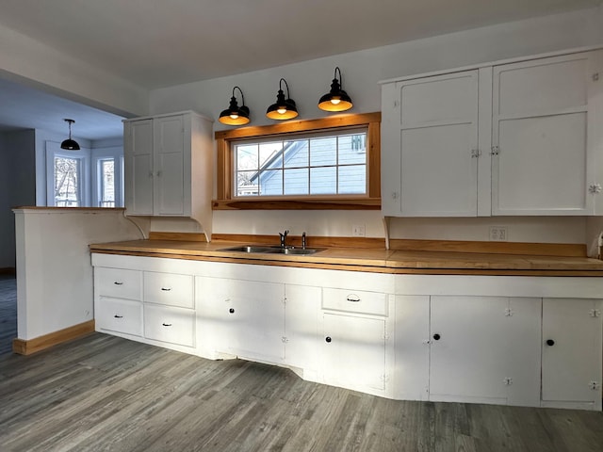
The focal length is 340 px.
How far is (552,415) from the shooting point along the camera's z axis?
195 cm

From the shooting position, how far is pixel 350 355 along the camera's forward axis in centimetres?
224

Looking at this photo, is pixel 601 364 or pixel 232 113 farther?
pixel 232 113

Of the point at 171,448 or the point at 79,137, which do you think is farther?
the point at 79,137

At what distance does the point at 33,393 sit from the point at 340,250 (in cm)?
228

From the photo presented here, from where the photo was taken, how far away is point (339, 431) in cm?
183

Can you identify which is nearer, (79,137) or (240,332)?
(240,332)

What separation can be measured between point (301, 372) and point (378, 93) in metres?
2.26

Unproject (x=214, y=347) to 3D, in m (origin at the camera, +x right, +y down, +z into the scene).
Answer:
(-0.70, 0.97, 2.70)

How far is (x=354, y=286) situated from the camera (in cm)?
221

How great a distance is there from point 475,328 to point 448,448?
2.29 feet

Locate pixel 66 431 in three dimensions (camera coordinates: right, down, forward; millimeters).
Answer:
(-1270, 1113, 1825)

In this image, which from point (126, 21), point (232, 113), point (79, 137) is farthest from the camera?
point (79, 137)

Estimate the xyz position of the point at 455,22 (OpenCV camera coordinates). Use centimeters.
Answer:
(110, -145, 241)

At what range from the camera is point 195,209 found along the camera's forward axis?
3223 millimetres

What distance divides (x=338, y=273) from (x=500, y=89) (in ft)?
5.17

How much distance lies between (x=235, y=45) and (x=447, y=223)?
87.1 inches

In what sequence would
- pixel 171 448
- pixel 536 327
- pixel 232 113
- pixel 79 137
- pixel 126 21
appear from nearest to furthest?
pixel 171 448
pixel 536 327
pixel 126 21
pixel 232 113
pixel 79 137

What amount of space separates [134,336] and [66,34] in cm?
253

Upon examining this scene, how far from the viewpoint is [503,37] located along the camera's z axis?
2.43 meters

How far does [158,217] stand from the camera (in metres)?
3.80

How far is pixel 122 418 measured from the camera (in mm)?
1936

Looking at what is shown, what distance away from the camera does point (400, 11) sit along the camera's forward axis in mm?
2283
